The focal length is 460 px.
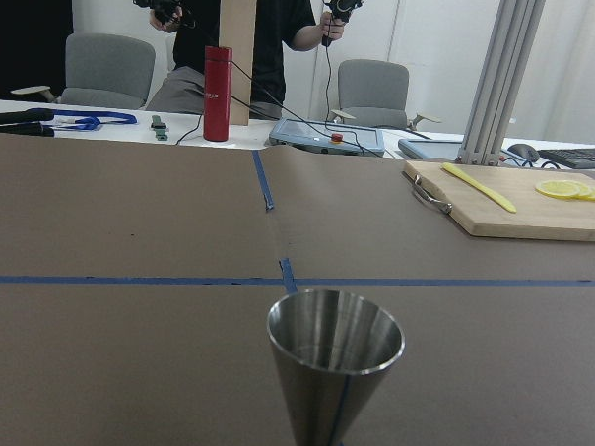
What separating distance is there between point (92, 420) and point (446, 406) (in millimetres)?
211

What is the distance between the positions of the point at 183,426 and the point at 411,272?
0.264m

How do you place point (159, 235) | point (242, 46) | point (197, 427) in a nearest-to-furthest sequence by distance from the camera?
1. point (197, 427)
2. point (159, 235)
3. point (242, 46)

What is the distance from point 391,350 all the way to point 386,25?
8.842 ft

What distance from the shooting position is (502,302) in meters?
0.411

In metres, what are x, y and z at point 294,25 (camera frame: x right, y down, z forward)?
(-0.012, -0.710, 1.639)

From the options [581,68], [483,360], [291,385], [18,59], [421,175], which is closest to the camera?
[291,385]

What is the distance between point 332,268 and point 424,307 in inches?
3.59

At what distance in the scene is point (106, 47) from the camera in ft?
6.692

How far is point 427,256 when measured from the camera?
0.476 meters

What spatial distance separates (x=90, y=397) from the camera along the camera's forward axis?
0.873 feet

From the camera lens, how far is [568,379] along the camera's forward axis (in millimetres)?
327

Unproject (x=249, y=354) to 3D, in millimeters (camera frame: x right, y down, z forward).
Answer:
(-33, 90, 313)

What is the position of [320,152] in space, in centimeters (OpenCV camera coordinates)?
(5.9, -17.9, 115.7)

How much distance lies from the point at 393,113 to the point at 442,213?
2041 mm

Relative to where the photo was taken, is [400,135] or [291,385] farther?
[400,135]

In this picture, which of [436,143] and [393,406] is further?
[436,143]

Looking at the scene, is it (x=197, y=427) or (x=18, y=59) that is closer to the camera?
(x=197, y=427)

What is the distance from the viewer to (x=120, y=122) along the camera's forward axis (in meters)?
1.220

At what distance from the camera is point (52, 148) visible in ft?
2.158

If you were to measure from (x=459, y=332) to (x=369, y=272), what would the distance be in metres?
0.101

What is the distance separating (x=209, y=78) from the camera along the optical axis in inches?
43.11

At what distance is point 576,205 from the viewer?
0.632 meters
